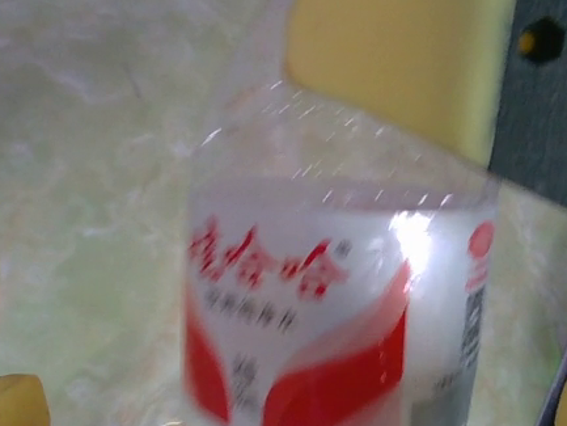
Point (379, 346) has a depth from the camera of 8.5 cm.
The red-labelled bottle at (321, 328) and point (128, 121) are 28.3 cm apart.
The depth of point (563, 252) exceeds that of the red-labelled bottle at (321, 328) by 40.8 cm.
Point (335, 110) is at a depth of 9.0 cm.
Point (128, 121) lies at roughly 33.6 cm from the camera.
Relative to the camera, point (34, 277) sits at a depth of 28.2 cm.
